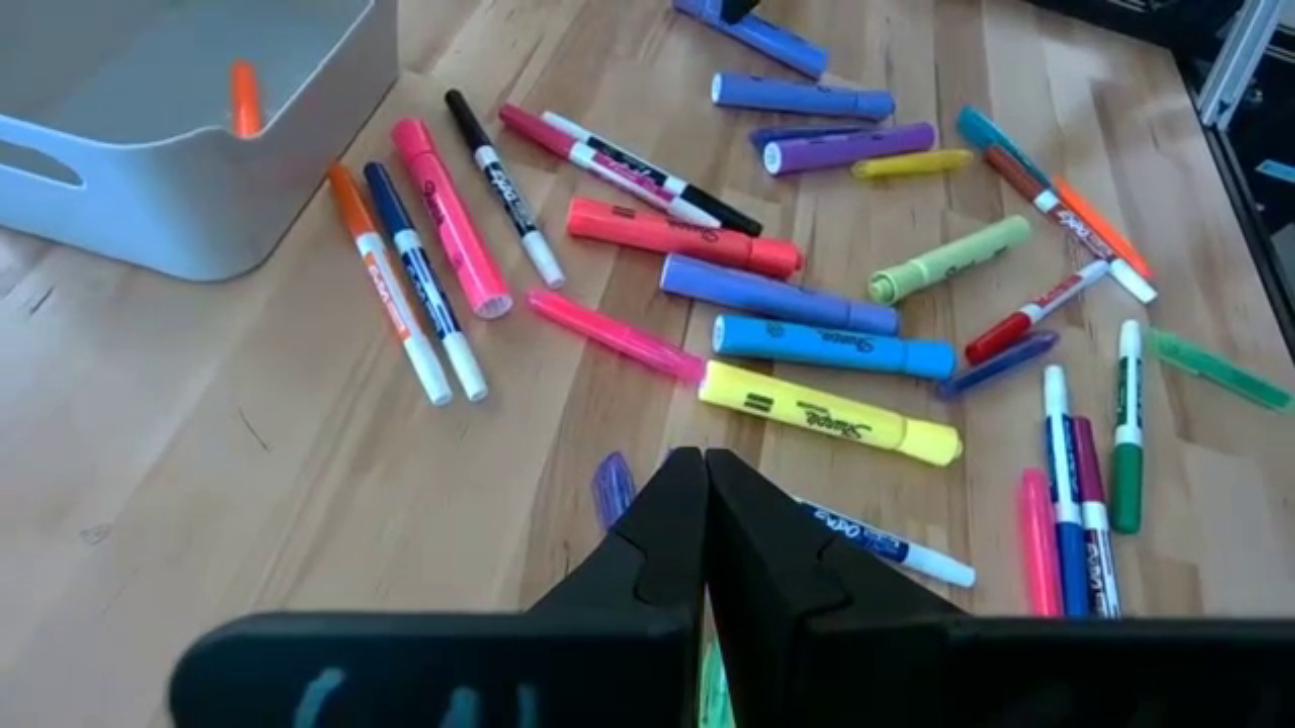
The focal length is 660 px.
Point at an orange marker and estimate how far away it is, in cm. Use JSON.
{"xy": [245, 98], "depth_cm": 32.2}
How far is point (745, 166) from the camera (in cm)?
38.4
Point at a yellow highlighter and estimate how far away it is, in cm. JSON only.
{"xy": [739, 391], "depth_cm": 28.5}
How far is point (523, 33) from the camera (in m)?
0.41
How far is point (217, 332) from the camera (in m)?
0.27
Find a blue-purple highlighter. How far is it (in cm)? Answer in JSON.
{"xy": [695, 280], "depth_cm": 31.5}
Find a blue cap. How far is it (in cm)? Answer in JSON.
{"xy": [393, 213], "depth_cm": 30.4}
